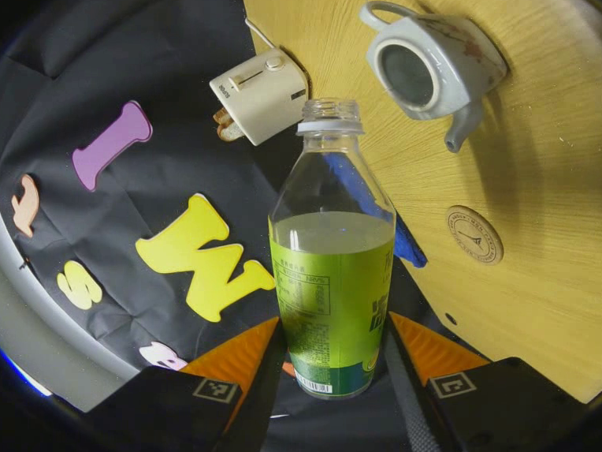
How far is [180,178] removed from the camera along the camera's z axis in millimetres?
608

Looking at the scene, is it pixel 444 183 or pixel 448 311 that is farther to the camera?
pixel 448 311

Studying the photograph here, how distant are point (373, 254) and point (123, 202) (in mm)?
778

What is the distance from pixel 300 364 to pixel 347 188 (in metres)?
0.107

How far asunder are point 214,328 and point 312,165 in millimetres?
753

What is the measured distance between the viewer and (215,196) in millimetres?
614

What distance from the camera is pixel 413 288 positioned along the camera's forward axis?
2.247 ft

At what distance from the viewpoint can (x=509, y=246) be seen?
0.192 meters

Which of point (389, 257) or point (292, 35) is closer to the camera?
point (389, 257)

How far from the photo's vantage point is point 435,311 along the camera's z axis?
2.189 ft

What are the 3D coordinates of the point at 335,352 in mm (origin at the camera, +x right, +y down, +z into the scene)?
(14, 68, 105)

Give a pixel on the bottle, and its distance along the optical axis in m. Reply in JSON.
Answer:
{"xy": [332, 273], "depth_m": 0.093}

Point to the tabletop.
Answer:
(574, 185)

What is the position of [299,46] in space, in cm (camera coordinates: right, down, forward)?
(-1.4, -32.7, 30.9)

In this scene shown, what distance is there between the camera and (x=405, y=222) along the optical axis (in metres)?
0.442

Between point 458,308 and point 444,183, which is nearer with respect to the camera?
point 444,183

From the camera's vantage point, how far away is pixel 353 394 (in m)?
0.119

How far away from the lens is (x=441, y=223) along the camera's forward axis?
0.310 m

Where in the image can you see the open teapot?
(431, 67)

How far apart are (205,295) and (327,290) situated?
0.660 metres
